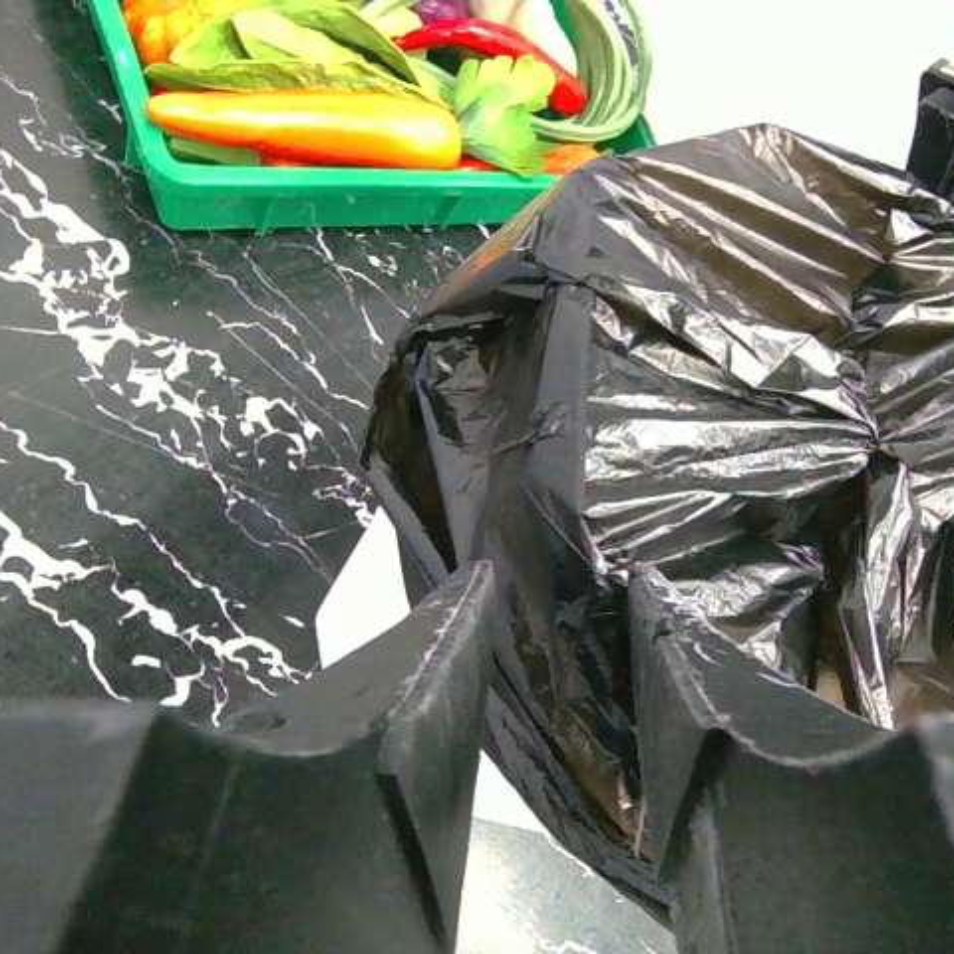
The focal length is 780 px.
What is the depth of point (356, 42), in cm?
45.7
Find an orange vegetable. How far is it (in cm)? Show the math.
Position in the image: (328, 128)
Edge pixels: (149, 118), (462, 134)
Span in pixels = √((462 - 149)² + (134 - 118)²) = 313 px
Actual span ≈ 17.3 cm
Depth = focal length · actual span / span in pixels = 780 · 17.3 / 313 = 43.1 cm
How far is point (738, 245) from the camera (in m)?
0.206
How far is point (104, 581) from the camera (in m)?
0.357
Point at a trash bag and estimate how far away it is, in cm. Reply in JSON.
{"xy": [738, 368], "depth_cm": 17.2}
